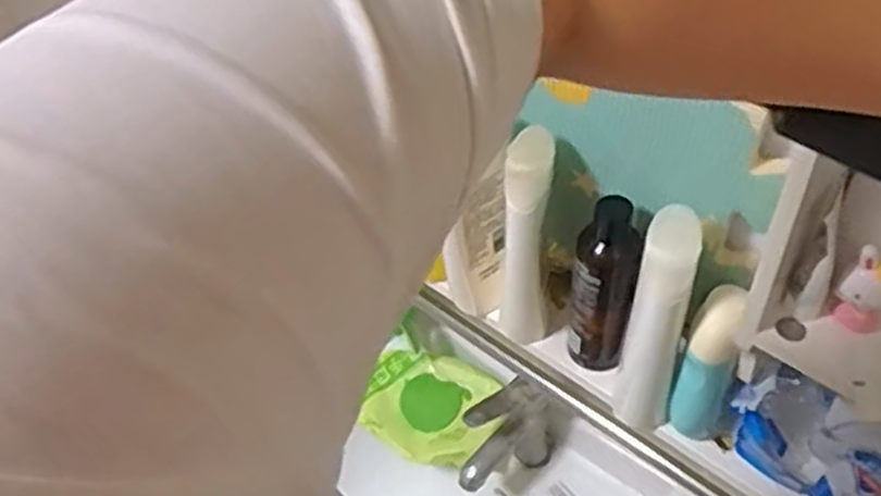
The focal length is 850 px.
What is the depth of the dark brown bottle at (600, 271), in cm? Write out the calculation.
Edge pixels: (619, 195), (585, 368)
True size: about 14.9 cm
Apparent size = sqrt((619 - 585)^2 + (368 - 195)^2) = 176 px
Distance = focal length * true size / apparent size = 850 * 14.9 / 176 = 72.0 cm
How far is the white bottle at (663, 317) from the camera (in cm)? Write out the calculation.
Edge pixels: (681, 205), (634, 429)
True size: about 17.9 cm
Apparent size = sqrt((681 - 634)^2 + (429 - 205)^2) = 229 px
Distance = focal length * true size / apparent size = 850 * 17.9 / 229 = 66.4 cm
